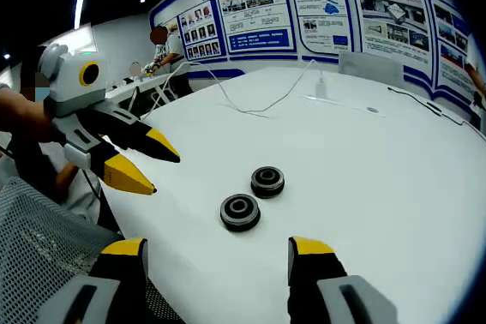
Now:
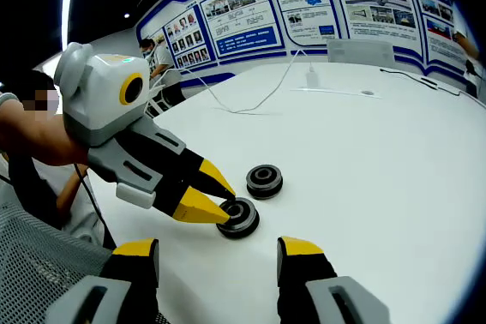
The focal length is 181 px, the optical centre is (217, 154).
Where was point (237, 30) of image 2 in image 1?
[251, 28]
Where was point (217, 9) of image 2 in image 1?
[233, 5]
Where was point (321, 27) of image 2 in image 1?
[334, 37]
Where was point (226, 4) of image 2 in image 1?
[244, 2]
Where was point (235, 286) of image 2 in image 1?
[234, 275]
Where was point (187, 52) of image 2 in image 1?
[198, 44]
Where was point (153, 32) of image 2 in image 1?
[167, 19]
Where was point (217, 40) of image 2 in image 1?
[230, 36]
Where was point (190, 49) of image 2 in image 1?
[202, 41]
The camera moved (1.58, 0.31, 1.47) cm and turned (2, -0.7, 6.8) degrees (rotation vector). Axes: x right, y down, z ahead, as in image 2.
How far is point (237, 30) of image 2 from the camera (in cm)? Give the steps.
Match in image 1: (251, 28)
Lens distortion: too large to triangulate
Depth ≈ 211.8 cm
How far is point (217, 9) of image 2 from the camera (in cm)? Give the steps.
Match in image 1: (233, 5)
Lens distortion: too large to triangulate
Depth ≈ 204.3 cm
